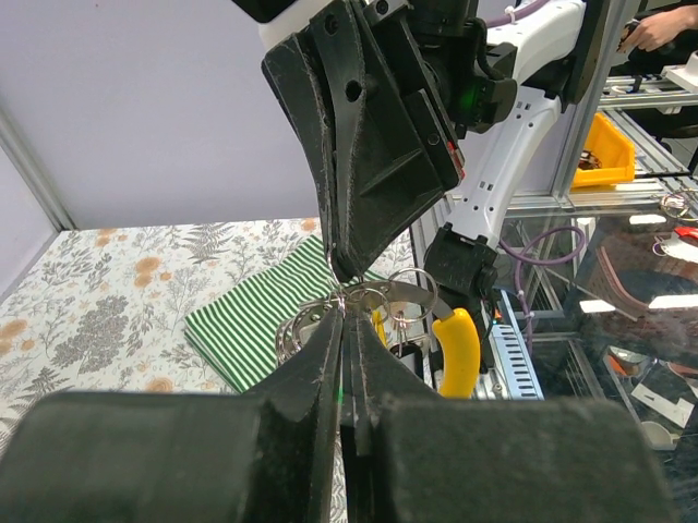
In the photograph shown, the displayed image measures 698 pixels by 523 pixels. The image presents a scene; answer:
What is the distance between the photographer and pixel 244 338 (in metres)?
0.61

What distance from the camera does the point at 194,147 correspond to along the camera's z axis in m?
0.80

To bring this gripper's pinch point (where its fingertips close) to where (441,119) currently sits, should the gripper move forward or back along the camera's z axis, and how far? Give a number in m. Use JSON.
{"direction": "forward", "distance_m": 0.060}

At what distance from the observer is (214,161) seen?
2.680 ft

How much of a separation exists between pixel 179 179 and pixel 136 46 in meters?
0.24

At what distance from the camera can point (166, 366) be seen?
0.60 m

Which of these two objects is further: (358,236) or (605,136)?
(605,136)

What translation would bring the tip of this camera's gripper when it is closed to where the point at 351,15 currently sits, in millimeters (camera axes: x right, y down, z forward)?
(4, -127, 32)

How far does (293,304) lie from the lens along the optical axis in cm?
65.5

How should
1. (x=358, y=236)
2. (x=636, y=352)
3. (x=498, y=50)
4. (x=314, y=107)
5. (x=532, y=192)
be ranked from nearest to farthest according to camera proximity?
(x=358, y=236) < (x=314, y=107) < (x=498, y=50) < (x=636, y=352) < (x=532, y=192)

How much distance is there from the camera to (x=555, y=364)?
55.9 cm

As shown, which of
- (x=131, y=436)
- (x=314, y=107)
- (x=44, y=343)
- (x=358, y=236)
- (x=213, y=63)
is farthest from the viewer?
(x=213, y=63)

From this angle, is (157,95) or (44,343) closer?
(44,343)

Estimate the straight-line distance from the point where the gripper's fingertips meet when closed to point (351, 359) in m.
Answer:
0.05

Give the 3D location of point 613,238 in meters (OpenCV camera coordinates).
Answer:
(0.459, -0.051, 0.736)

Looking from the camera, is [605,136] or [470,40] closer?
[470,40]

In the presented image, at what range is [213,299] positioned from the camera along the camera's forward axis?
689 mm

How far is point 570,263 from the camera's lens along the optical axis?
69.9cm

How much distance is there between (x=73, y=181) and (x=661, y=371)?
3.452ft

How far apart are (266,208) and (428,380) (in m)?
0.51

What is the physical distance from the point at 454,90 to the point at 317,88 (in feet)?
0.49

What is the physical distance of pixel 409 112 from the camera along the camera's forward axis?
0.662ft

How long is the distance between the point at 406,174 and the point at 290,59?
7.7 cm

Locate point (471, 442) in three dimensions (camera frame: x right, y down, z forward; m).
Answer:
(0.009, 0.013, 0.031)

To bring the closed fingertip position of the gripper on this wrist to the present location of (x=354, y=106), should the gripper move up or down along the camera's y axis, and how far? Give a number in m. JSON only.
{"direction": "up", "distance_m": 0.087}

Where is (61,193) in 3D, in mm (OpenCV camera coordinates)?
(-596, -152, 862)

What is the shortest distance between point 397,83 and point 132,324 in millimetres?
609
